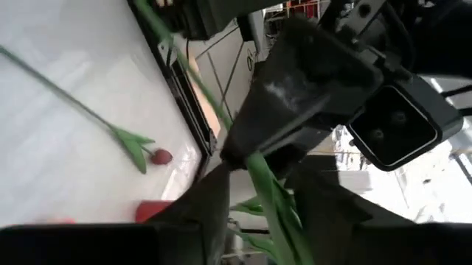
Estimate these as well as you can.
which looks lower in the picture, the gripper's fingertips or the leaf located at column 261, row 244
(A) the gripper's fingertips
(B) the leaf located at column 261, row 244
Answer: (B)
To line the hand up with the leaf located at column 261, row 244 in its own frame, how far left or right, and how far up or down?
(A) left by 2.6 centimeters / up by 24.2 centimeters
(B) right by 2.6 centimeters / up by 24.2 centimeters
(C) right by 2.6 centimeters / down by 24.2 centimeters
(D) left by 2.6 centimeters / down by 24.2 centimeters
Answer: (C)
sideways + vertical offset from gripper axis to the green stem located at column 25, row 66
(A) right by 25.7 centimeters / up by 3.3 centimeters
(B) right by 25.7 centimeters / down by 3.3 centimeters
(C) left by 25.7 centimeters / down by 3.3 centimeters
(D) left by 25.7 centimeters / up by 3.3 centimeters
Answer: (D)
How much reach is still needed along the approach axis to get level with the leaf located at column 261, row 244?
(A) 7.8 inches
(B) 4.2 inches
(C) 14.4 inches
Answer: (A)
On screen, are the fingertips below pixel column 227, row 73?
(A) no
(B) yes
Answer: (B)
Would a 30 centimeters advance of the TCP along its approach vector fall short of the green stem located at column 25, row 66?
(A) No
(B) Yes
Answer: (A)
